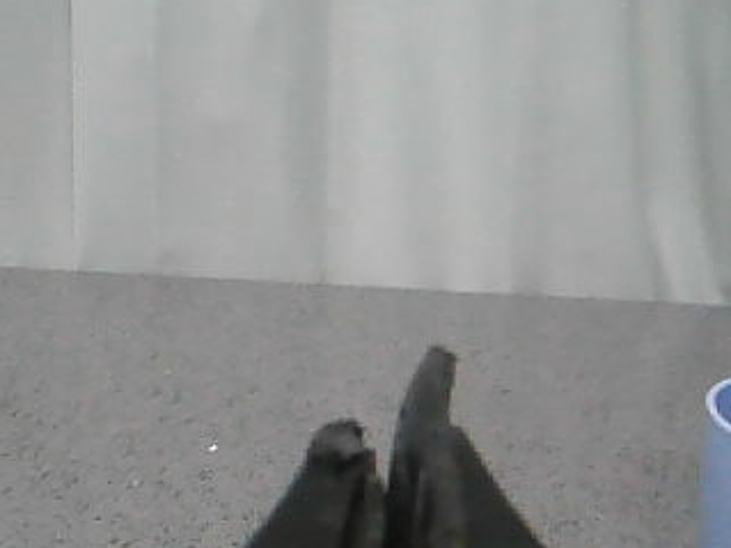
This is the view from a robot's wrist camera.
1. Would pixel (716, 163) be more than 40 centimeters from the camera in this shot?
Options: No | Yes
Yes
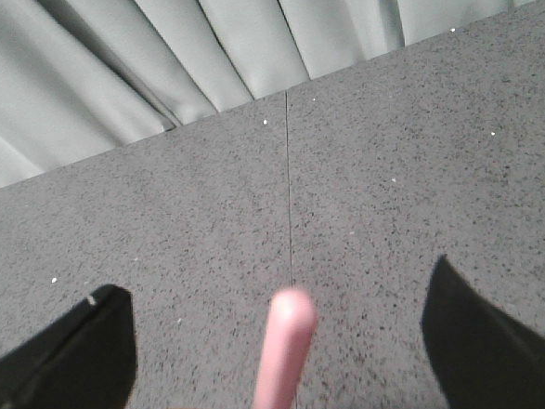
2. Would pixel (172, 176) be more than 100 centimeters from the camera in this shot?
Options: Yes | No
No
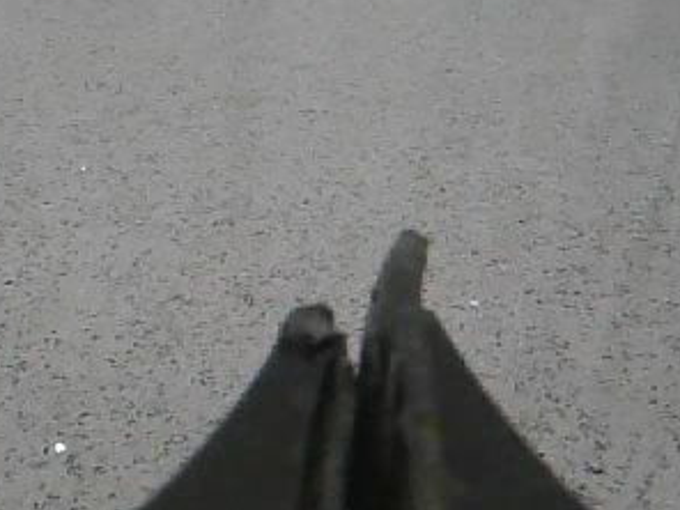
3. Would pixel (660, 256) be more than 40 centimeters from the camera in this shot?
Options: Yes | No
Yes
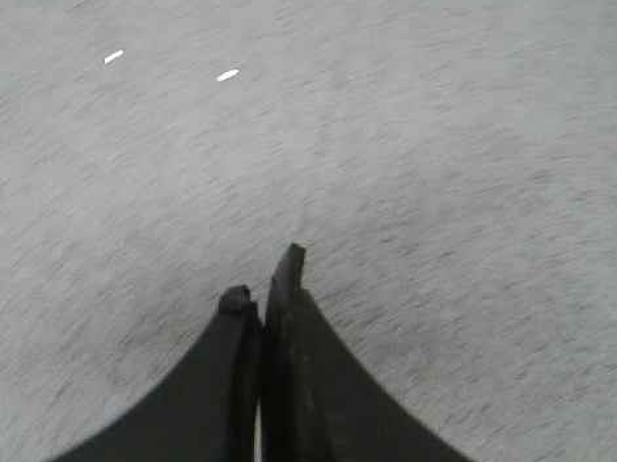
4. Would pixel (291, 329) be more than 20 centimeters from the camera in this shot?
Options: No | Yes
No
